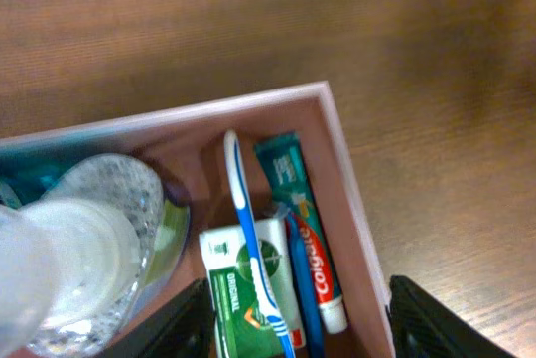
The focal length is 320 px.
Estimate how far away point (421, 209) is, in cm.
26.8
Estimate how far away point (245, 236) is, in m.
0.21
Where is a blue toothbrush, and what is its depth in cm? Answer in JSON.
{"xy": [269, 309], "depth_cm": 20.5}
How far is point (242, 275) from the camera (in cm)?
21.1
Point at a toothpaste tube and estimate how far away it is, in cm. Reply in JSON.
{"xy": [278, 152], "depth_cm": 24.6}
